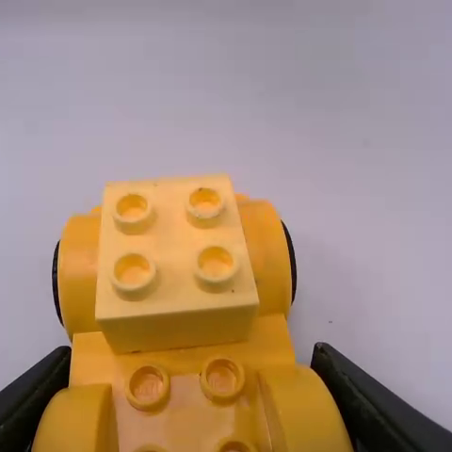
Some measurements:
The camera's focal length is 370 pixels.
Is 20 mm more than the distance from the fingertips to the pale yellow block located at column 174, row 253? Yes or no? no
